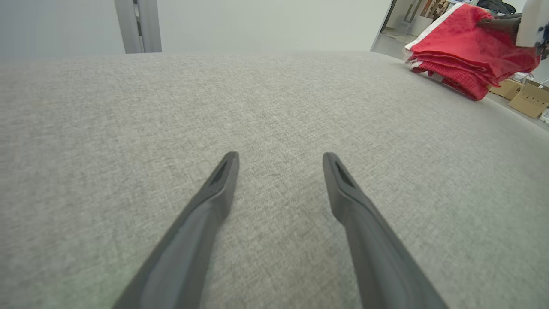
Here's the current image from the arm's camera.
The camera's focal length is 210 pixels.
Measure how far the red garment @ (463,55) and pixel (381,251) are from each other.
1: 74 cm
2: 24 cm
3: 42 cm
4: 129 cm
Answer: 3
Guess how far the red garment @ (463,55) is from the lens.
1: 19 cm
2: 33 cm
Answer: 2
Between pixel (381,251) and pixel (447,213), which is nearer the lens?
1: pixel (381,251)
2: pixel (447,213)
Answer: 1
Compute the depth of pixel (302,162) in camera coordinates.
1: 12 cm
2: 18 cm
Answer: 1
Which one is closer to the lens, pixel (224,130) or pixel (168,222), in this image?
1: pixel (168,222)
2: pixel (224,130)
Answer: 1
Check: pixel (420,103) nearer than 10 cm to camera?
1: No
2: Yes
Answer: 1
